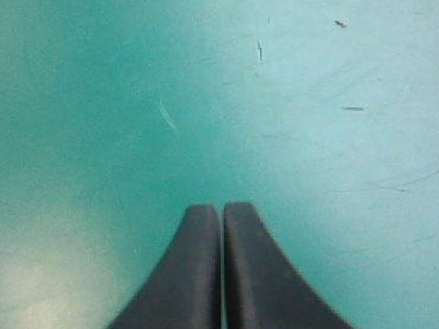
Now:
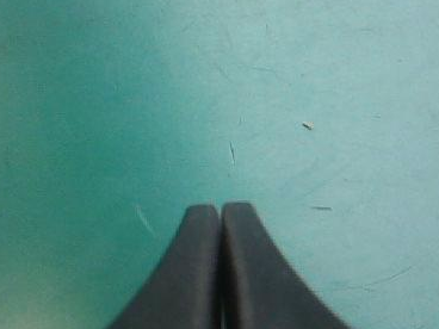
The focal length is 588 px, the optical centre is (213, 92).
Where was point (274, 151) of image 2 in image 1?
[305, 50]
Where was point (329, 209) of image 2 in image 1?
[362, 109]
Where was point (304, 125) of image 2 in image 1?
[337, 23]
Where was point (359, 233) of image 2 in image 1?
[392, 133]
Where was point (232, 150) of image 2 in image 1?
[259, 49]
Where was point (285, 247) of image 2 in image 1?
[314, 147]
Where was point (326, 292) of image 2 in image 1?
[355, 192]
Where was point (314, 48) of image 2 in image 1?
out of view
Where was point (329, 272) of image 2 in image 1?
[360, 172]
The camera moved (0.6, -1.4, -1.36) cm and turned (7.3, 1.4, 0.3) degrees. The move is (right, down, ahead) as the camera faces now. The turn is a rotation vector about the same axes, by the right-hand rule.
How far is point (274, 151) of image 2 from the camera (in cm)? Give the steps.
Same point in image 1: (305, 50)
Lens distortion: small
With the camera's turn undone = (305, 50) rotated by (-7.3, -1.4, -0.3) degrees = (290, 125)
Disparity in y = 125 - 151 = -26 px
Pixels from centre = 125 - 92 = 33 px
Depth = (focal length * move down - pixels from centre * move ahead) / disparity = (588 * (-1.4) - 33 * (-1.36)) / (-26) = (-823.2 - (-44.88)) / (-26) = -778.32 / (-26) = 29.9 cm
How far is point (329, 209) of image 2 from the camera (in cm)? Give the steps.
Same point in image 1: (362, 109)
Lens distortion: small
With the camera's turn undone = (362, 109) rotated by (-7.3, -1.4, -0.3) degrees = (349, 184)
Disparity in y = 184 - 209 = -25 px
Pixels from centre = 184 - 92 = 92 px
Depth = (focal length * move down - pixels from centre * move ahead) / disparity = (588 * (-1.4) - 92 * (-1.36)) / (-25) = (-823.2 - (-125.12)) / (-25) = -698.08 / (-25) = 27.9 cm
